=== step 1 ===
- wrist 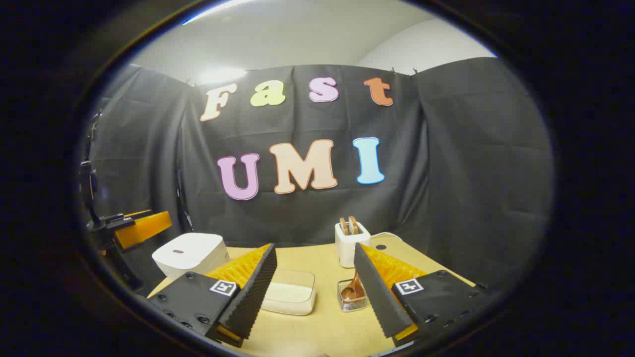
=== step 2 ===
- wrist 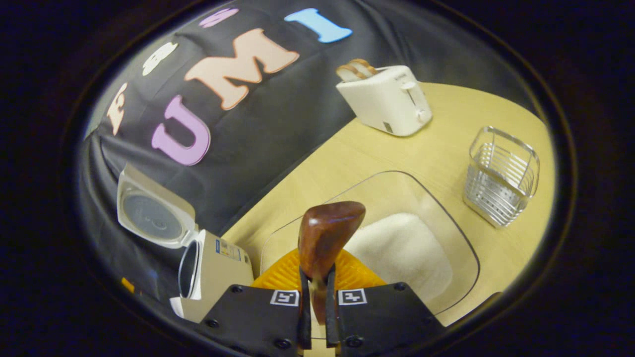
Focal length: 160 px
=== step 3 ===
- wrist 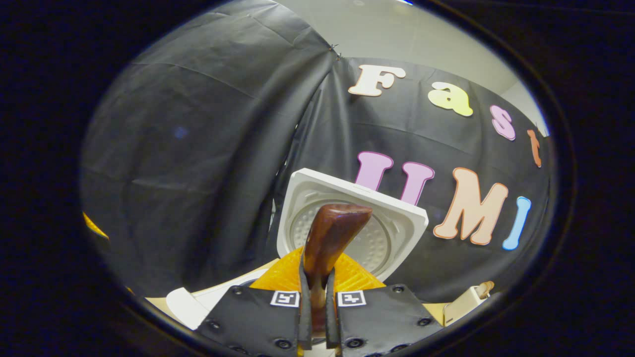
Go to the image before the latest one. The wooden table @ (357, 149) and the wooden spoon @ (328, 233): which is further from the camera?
the wooden table
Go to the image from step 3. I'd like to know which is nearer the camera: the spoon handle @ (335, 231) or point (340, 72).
the spoon handle @ (335, 231)
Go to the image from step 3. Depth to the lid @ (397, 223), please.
19.7 cm
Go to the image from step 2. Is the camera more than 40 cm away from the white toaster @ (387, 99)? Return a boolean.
false
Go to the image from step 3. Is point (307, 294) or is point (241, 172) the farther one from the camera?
point (241, 172)
